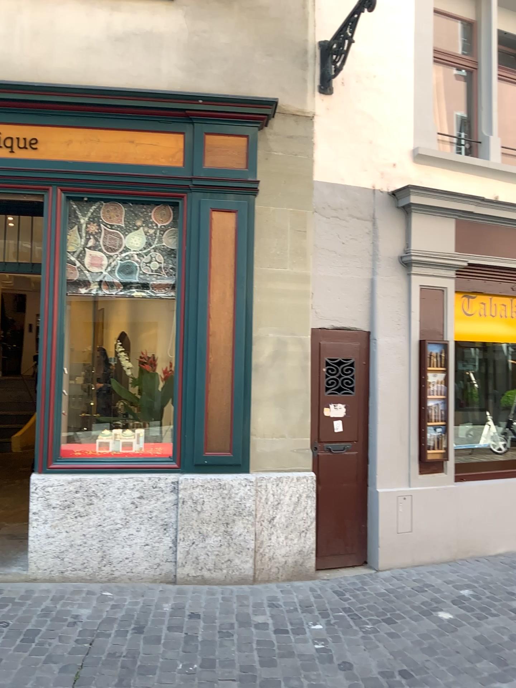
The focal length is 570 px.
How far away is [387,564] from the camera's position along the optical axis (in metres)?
4.57

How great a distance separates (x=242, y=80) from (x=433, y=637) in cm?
410

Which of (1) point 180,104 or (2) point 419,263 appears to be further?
(2) point 419,263

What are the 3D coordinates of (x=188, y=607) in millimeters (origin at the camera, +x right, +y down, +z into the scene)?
(-462, 1726, 3732)

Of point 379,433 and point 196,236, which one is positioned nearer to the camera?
point 196,236

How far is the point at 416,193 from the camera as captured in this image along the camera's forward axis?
15.8 feet

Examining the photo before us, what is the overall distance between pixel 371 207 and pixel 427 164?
65 centimetres

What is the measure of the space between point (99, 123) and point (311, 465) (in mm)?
3028

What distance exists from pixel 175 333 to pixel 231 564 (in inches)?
68.9

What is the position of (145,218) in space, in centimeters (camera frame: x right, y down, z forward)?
(-88, -96, 444)

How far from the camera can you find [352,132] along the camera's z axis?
475 centimetres

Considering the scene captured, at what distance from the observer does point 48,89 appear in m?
4.09

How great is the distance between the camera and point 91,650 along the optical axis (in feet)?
10.4

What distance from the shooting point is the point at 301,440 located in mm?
4406

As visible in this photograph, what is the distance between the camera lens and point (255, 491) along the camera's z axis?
4262 mm

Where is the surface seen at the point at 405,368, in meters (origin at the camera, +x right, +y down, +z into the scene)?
(1.22, 0.22, 4.75)

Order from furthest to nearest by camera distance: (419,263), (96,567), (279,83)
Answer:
(419,263) > (279,83) > (96,567)

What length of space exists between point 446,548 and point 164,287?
3.17m

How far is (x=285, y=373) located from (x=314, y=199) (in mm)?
1428

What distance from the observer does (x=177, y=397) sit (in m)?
4.30

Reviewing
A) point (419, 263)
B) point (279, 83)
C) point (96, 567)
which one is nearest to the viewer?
point (96, 567)

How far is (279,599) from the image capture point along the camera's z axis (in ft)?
12.8
